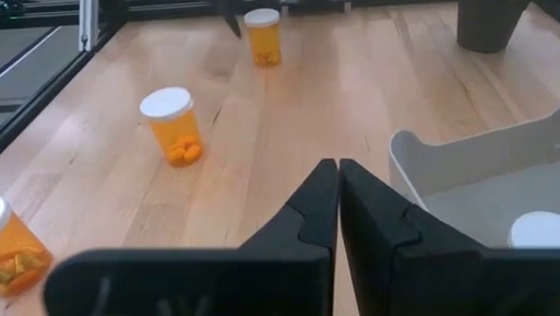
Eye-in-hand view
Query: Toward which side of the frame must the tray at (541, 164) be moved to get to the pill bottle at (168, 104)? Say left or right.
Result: left
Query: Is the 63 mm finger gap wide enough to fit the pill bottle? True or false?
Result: true
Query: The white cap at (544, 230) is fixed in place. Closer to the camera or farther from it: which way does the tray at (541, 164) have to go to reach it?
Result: closer
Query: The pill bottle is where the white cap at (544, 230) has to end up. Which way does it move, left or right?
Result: left
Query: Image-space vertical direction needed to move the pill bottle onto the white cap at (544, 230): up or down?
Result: down
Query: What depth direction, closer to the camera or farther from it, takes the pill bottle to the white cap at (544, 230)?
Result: closer
